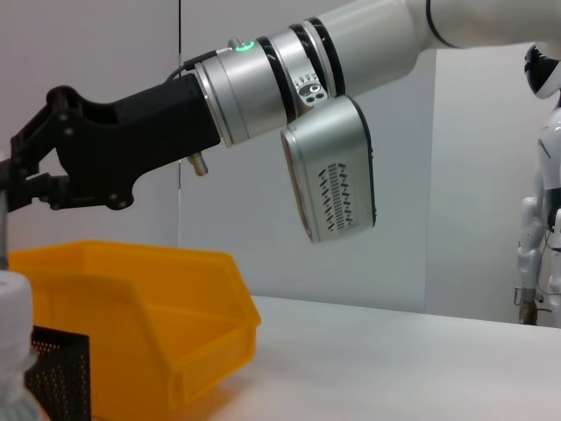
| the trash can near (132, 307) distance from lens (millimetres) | 389 |
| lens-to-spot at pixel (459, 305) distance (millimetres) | 2437 |
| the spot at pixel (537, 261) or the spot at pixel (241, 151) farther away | spot at pixel (537, 261) |
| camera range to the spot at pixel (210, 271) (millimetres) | 509 |
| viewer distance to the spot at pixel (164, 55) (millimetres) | 836 |
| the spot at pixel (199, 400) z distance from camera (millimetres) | 473 |
